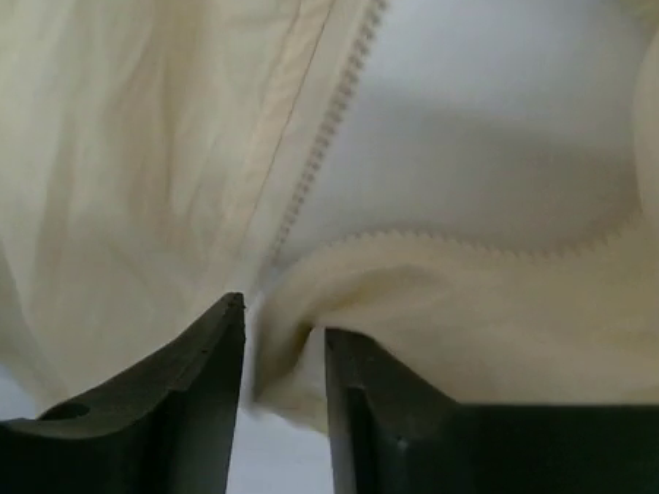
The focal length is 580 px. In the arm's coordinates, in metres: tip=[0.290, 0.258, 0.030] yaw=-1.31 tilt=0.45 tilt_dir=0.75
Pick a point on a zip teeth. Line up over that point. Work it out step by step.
Zip teeth: pixel (339, 91)
Going straight down, the gripper lands at: (286, 300)
Offset right in the picture ≈ 0.011 m
Offset up in the picture ≈ 0.054 m
Picture right, in the arm's axes = (cos(yaw), sin(yaw)) = (cos(-1.31), sin(-1.31)) = (0.258, -0.966)
Picture up, in the arm's axes = (-sin(yaw), cos(yaw)) = (0.966, 0.258)
Move = offset right × picture right + offset up × picture up = 0.011 × (0.258, -0.966) + 0.054 × (0.966, 0.258) = (0.055, 0.003) m
Goal = tip + move = (0.290, 0.258) + (0.055, 0.003) = (0.345, 0.261) m
Length of the move = √(0.055² + 0.003²) = 0.055 m
Lined up to begin with (within 0.02 m)? 0.055 ≥ 0.02, so no
